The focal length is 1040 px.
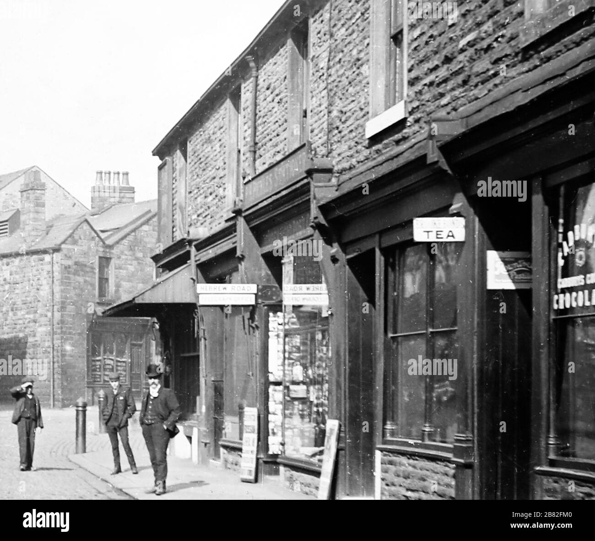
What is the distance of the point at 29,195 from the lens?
1884 inches

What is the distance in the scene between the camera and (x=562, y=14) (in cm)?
822

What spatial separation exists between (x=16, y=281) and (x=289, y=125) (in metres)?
33.9

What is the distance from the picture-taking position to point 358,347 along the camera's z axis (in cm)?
1262

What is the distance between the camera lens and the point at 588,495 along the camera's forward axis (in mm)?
7812

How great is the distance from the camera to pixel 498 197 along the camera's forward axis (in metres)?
9.29

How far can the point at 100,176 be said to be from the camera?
185ft

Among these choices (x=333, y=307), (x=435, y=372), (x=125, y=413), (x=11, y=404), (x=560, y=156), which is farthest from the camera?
(x=11, y=404)

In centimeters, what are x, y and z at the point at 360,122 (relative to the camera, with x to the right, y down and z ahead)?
(76, -180, 1259)

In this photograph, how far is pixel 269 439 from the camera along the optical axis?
16109 millimetres

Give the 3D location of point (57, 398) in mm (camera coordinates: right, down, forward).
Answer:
(-10130, 5408, 43875)

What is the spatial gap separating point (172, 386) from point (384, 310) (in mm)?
12594

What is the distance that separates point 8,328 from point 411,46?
38.0 meters

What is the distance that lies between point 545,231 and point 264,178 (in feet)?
25.1

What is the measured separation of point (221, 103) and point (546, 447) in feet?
40.6

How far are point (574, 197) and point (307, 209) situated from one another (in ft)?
21.2

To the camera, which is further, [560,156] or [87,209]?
[87,209]

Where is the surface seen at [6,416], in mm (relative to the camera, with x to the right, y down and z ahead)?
(-10971, 5498, 39156)

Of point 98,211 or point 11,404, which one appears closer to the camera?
point 11,404

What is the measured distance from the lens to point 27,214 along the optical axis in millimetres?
47844

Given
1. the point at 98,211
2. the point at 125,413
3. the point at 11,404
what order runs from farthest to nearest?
the point at 98,211
the point at 11,404
the point at 125,413

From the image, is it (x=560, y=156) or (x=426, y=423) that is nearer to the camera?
(x=560, y=156)

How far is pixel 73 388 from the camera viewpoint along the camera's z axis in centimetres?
4438
